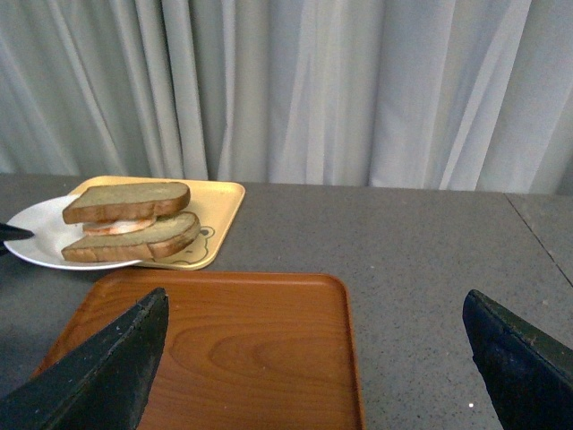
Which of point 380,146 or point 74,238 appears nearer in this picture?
point 74,238

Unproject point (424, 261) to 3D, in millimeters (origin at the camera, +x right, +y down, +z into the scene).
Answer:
(186, 57, 480)

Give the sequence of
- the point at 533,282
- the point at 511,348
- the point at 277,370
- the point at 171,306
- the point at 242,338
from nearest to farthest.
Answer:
the point at 511,348, the point at 277,370, the point at 242,338, the point at 171,306, the point at 533,282

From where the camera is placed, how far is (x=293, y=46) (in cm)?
51.2

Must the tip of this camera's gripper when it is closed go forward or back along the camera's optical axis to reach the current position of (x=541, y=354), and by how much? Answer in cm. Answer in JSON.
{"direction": "back", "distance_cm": 2.8}

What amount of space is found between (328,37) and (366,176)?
0.253m

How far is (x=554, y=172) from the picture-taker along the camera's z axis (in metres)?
0.600

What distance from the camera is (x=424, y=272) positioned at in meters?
0.460

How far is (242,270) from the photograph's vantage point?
46.6 cm

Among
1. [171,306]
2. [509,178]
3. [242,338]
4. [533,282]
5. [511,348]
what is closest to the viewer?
[511,348]

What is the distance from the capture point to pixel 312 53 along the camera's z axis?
0.516m

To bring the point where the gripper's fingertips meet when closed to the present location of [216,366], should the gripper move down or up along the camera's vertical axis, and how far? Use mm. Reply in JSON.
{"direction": "down", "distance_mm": 123}

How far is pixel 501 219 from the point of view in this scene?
0.562 meters

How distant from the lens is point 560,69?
48.5 centimetres

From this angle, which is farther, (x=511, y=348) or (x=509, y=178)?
(x=509, y=178)

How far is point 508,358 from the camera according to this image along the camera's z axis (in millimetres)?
81

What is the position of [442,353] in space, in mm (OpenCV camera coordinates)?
(159, 137, 361)

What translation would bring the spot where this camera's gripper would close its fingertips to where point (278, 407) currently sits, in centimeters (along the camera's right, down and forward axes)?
(-1.5, 14.5, 21.5)

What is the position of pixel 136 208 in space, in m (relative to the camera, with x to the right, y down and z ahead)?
(-0.197, -0.014, 0.467)

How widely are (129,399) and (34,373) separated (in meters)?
0.362

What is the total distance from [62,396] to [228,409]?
0.289 metres

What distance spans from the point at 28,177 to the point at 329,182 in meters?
0.606

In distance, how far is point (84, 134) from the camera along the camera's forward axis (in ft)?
2.214

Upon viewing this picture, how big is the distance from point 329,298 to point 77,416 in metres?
0.376

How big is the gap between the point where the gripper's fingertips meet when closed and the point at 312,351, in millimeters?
286

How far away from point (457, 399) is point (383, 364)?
0.069 meters

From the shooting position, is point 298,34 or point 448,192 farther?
point 448,192
